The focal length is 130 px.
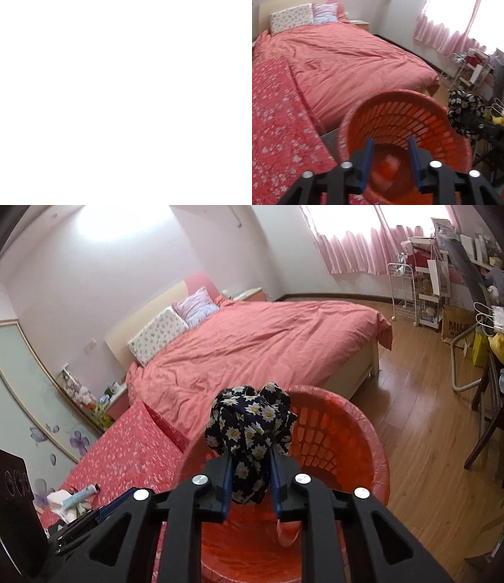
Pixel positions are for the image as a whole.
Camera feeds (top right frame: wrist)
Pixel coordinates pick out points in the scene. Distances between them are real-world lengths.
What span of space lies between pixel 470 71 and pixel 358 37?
1580 millimetres

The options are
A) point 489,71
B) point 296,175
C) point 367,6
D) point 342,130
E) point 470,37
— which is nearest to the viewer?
point 296,175

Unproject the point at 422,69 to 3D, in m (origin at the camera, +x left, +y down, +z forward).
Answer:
(-0.357, -0.275, 1.014)

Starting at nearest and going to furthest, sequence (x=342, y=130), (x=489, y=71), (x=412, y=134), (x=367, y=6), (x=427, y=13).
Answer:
(x=342, y=130) → (x=412, y=134) → (x=489, y=71) → (x=427, y=13) → (x=367, y=6)

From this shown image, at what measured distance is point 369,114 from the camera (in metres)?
0.307

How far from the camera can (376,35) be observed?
9.575 ft

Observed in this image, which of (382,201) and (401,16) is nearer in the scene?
(382,201)

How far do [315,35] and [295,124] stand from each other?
1446 mm

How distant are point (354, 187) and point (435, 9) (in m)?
2.601

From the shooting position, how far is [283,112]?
19.5cm

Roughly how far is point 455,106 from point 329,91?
1.899ft

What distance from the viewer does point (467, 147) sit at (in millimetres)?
221

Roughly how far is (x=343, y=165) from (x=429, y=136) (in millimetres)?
315

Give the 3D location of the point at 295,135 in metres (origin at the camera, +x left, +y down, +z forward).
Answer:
(0.130, 0.049, 0.171)

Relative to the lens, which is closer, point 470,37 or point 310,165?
point 310,165

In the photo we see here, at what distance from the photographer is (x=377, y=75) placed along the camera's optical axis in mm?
792

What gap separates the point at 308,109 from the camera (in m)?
0.468

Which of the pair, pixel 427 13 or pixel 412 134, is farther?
pixel 427 13

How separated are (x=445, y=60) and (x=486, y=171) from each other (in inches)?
74.75

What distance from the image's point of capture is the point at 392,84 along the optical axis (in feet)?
2.513

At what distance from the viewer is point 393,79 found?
2.612ft

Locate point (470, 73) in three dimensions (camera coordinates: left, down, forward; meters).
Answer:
(-1.328, -0.448, 1.535)

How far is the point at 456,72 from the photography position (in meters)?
1.922
